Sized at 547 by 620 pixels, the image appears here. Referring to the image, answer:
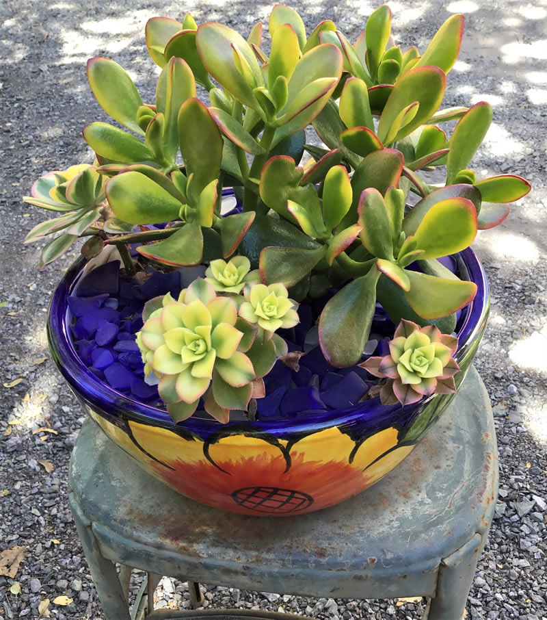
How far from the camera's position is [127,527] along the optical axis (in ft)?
2.18

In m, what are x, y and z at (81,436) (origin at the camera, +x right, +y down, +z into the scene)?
(-0.24, 0.16, 0.77)

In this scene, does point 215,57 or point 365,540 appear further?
point 365,540

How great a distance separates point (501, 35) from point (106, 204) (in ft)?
9.58

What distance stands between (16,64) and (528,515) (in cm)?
300

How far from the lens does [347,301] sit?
0.51 meters

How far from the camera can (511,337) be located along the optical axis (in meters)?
1.65

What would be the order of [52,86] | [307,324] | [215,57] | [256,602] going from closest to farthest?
[215,57], [307,324], [256,602], [52,86]

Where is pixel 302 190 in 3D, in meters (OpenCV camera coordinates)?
(0.02, -0.10, 0.51)

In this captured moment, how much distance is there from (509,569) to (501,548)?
0.14 ft

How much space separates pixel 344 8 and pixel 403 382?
321 cm

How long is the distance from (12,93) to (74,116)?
422 mm

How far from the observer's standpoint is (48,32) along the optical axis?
330 cm

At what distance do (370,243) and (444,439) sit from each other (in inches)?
13.9

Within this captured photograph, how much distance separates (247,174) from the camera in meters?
0.57

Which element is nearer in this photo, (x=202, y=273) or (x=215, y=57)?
(x=215, y=57)

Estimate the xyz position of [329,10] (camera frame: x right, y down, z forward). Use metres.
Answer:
(0.29, -1.54, 3.22)

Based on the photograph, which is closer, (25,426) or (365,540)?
(365,540)

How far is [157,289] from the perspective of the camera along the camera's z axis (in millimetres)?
659

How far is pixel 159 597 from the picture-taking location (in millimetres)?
1200

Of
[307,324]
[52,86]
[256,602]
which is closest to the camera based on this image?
[307,324]

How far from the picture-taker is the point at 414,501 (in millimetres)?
676

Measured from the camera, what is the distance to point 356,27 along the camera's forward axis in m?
3.04
